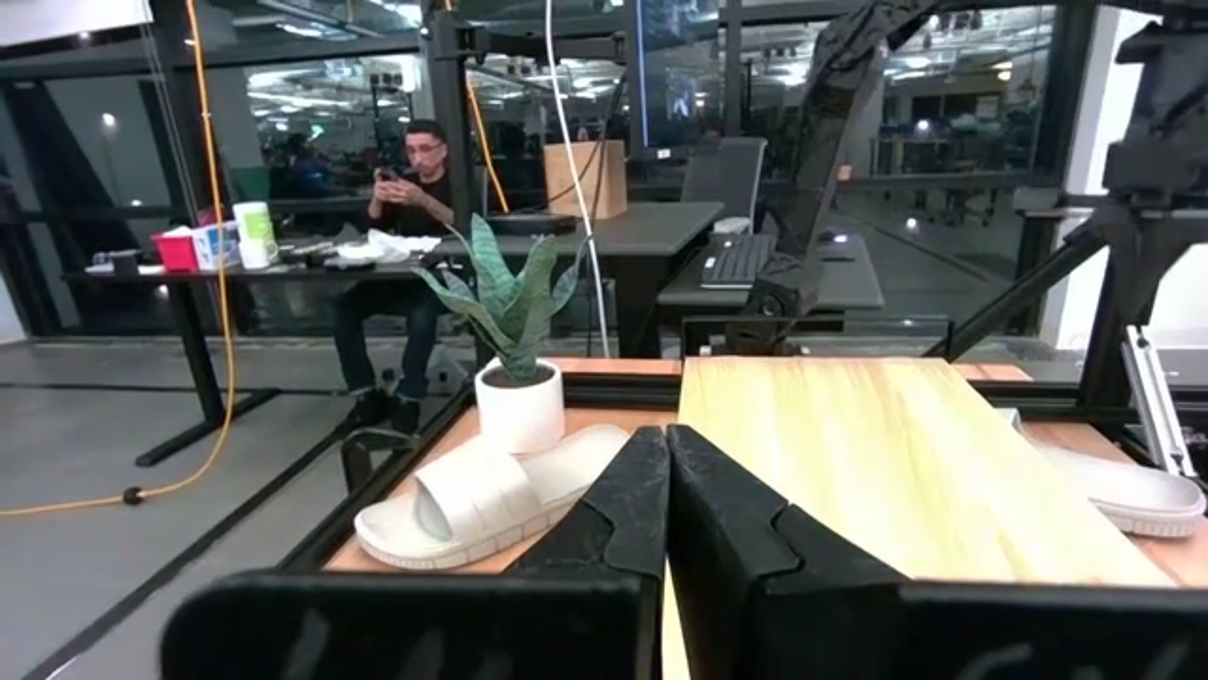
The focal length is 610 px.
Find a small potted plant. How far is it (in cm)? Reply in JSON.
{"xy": [510, 305], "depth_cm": 62.1}
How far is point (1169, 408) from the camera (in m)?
0.572
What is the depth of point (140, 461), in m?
2.578
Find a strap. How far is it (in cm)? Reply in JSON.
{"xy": [480, 499], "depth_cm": 49.5}
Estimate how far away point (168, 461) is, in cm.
257.6
